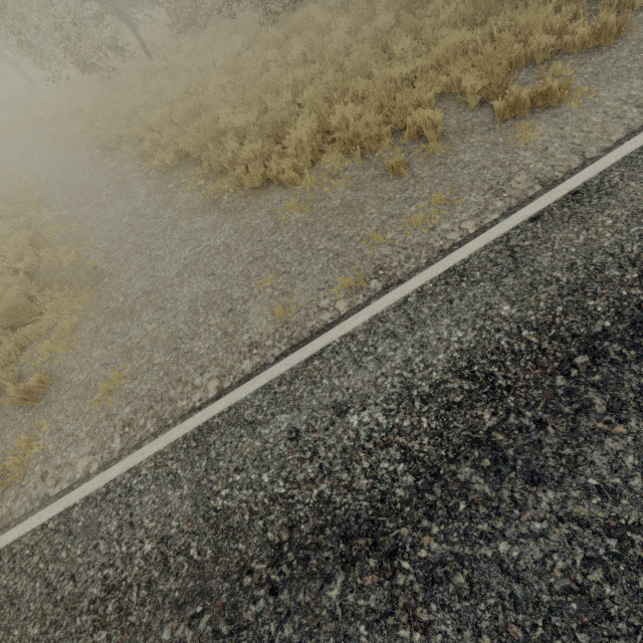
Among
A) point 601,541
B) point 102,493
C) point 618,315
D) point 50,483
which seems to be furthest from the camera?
point 50,483

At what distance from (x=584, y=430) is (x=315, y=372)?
2424 millimetres

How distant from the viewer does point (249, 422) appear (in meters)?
3.57

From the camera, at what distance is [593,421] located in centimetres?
255

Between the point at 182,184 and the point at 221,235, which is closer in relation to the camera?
the point at 221,235

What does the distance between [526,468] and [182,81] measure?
45.8ft

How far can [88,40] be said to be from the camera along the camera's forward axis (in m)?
11.6

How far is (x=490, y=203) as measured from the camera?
4.34 metres

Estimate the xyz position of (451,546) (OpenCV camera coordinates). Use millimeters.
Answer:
(978, 1687, 2416)

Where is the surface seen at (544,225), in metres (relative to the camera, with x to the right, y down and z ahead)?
(2.57, -1.11, 3.72)

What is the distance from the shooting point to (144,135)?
33.1ft

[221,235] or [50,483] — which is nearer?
[50,483]

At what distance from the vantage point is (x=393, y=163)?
16.8 feet

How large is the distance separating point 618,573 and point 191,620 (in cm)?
321

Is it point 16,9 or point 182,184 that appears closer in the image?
point 182,184

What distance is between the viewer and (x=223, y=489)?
324 centimetres

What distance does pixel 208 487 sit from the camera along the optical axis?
3.30 m

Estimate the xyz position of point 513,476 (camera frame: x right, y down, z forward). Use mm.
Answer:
(1509, 1217, 2521)

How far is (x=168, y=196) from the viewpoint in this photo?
25.9 feet

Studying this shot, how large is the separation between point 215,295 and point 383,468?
3632 mm

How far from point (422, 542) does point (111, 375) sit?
4.56 metres

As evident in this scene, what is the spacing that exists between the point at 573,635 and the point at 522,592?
0.30 meters

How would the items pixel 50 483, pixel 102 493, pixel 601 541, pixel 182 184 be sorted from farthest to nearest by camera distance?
pixel 182 184 → pixel 50 483 → pixel 102 493 → pixel 601 541
